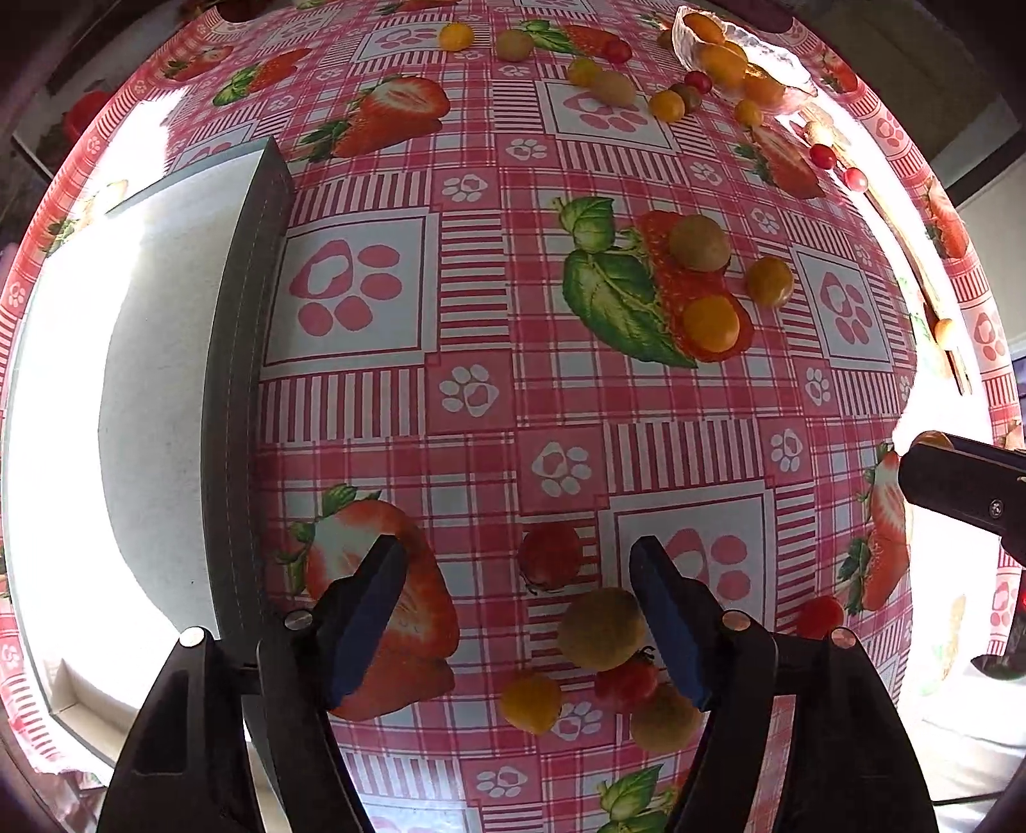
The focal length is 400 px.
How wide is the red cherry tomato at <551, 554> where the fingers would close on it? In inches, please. roughly 0.8 in
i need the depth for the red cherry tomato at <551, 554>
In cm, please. It's 11.9 cm away.
